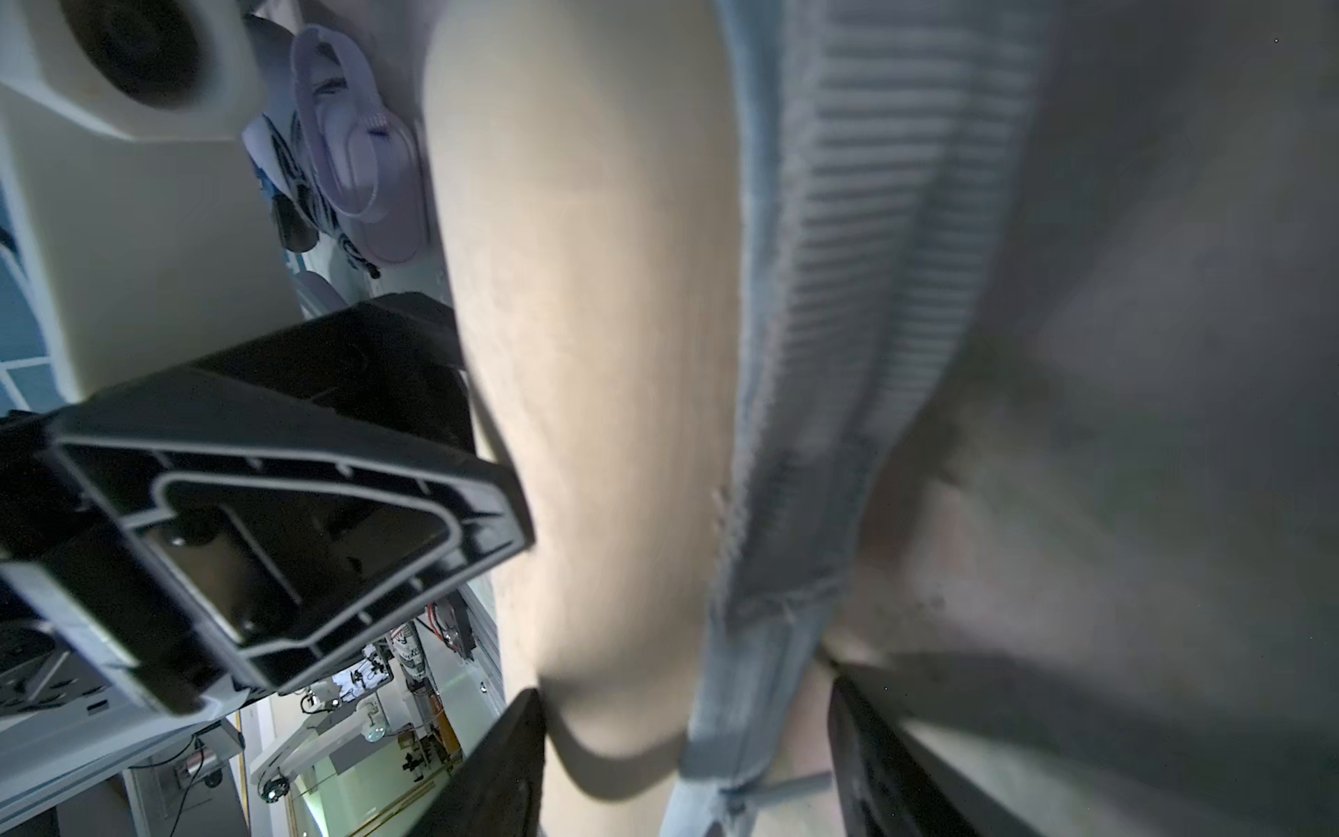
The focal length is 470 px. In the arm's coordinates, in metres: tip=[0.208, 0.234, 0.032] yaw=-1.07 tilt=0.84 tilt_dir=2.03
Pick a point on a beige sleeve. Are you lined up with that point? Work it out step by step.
Beige sleeve: pixel (579, 111)
Going straight down, the gripper lands at: (678, 702)
Error right in the picture ≈ -0.002 m
Error up in the picture ≈ 0.094 m
Picture right, in the arm's axes = (cos(yaw), sin(yaw)) = (cos(-1.07), sin(-1.07)) = (0.480, -0.877)
Picture up, in the arm's axes = (-sin(yaw), cos(yaw)) = (0.877, 0.480)
Move = error right · picture right + error up · picture up = -0.002 · (0.480, -0.877) + 0.094 · (0.877, 0.480) = (0.081, 0.047) m
Target = tip + move = (0.208, 0.234) + (0.081, 0.047) = (0.289, 0.281) m
Distance to move = √(0.081² + 0.047²) = 0.094 m
Lined up (within 0.02 m)? 0.094 ≥ 0.02, so no
